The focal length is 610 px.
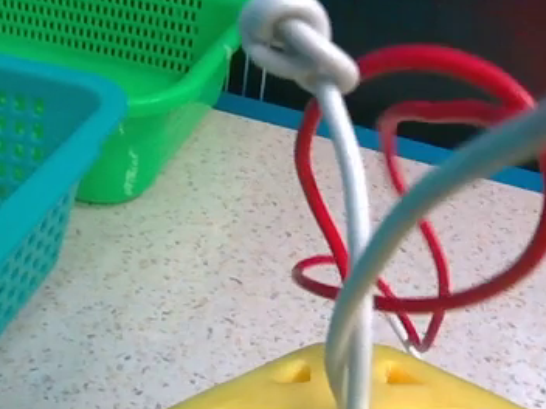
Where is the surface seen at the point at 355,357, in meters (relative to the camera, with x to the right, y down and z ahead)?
(0.009, 0.016, 0.066)

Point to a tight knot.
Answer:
(295,44)

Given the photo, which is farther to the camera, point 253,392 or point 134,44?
point 134,44

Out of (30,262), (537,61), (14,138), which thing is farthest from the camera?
(537,61)

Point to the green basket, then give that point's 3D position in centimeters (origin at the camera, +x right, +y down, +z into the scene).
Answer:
(78,20), at (-17.9, -17.1, 57.1)

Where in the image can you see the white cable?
[355,245]

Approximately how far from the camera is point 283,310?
35.7cm

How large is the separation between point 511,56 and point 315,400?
0.489m

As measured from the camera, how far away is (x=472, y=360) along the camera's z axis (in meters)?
0.338

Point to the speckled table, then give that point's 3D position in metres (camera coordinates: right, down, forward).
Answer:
(186,253), at (-0.053, 0.030, 0.390)

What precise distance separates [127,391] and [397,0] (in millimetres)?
374

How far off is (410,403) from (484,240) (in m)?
0.384

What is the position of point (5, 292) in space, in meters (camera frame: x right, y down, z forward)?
(-0.119, 0.039, 0.288)

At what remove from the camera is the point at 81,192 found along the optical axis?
0.406 m

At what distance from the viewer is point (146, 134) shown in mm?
372

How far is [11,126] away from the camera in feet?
1.111

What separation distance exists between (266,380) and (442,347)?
28.7 cm

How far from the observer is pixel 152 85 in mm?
562

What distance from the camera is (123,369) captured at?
0.315 meters

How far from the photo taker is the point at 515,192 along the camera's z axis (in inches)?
19.20

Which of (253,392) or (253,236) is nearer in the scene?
(253,392)
